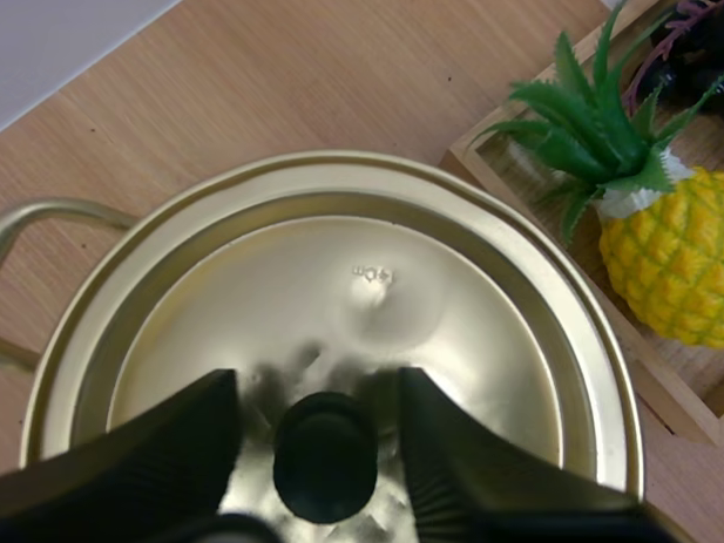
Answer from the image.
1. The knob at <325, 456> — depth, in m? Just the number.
0.096
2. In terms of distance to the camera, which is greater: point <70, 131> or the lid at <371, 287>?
point <70, 131>
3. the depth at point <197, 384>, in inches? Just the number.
4.1
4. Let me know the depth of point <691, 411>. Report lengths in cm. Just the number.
17.6
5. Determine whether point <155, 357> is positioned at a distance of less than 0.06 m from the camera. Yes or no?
no
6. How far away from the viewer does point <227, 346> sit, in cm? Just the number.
13.3
